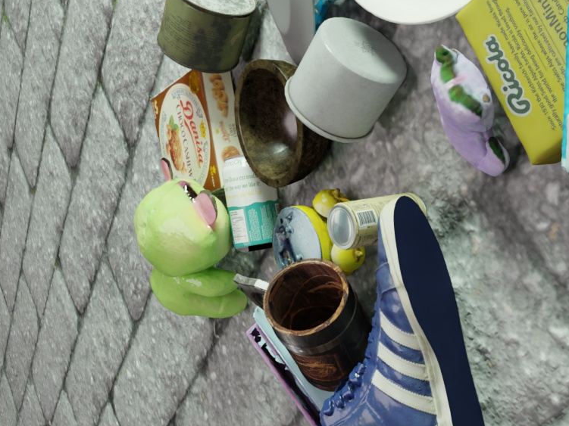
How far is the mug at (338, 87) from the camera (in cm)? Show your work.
Edges: (376, 30), (312, 130)
Physical size ≈ 10.1 cm
Apparent size = sqrt((376 - 312)^2 + (130 - 30)^2) = 119 px
Focal length ≈ 700 px
Distance = focal length * physical size / apparent size = 700 * 10.1 / 119 = 59.4 cm
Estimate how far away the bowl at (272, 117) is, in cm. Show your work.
Edges: (248, 63), (304, 178)
Physical size ≈ 12.4 cm
Apparent size = sqrt((304 - 248)^2 + (178 - 63)^2) = 128 px
Distance = focal length * physical size / apparent size = 700 * 12.4 / 128 = 67.8 cm
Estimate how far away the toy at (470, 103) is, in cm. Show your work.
Edges: (449, 48), (485, 173)
Physical size ≈ 9.1 cm
Apparent size = sqrt((485 - 449)^2 + (173 - 48)^2) = 130 px
Distance = focal length * physical size / apparent size = 700 * 9.1 / 130 = 49.0 cm
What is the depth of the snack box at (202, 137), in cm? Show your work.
Edges: (206, 72), (206, 189)
Physical size ≈ 14.1 cm
Apparent size = 189 - 72 = 117 px
Distance = focal length * physical size / apparent size = 700 * 14.1 / 117 = 84.4 cm
